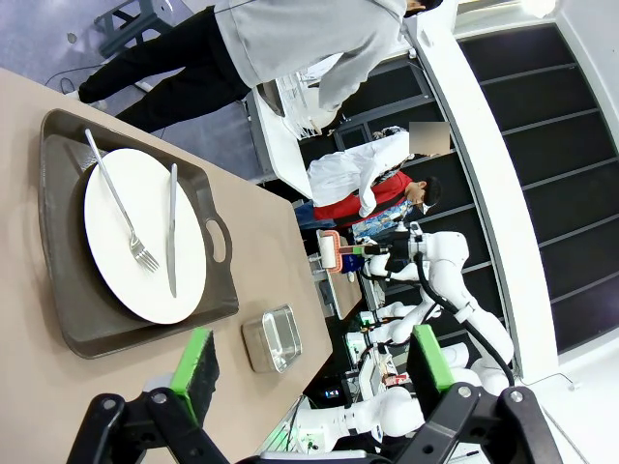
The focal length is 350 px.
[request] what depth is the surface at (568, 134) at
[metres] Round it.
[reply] ~3.76 m
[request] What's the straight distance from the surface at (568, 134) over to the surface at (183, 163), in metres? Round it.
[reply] ~5.11 m
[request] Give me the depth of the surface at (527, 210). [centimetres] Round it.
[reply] ~391 cm
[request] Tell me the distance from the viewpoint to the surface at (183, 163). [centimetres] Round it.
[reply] ~59 cm
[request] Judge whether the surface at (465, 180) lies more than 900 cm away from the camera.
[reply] no
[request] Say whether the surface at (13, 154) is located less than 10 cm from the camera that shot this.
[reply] no
